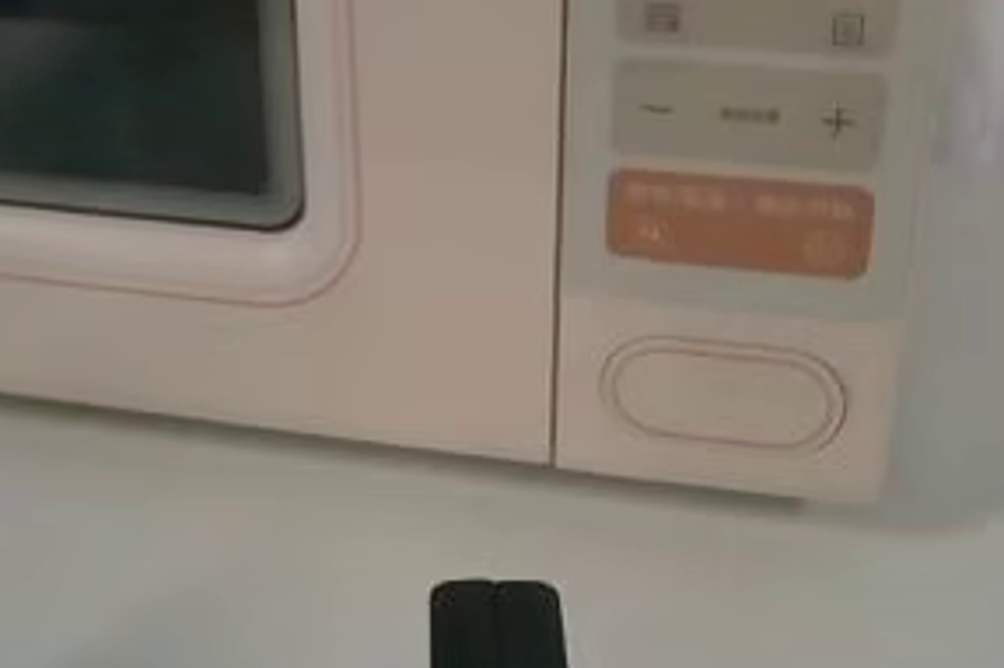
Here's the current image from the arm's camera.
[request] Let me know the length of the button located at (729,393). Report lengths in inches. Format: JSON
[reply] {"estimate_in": 2.3}
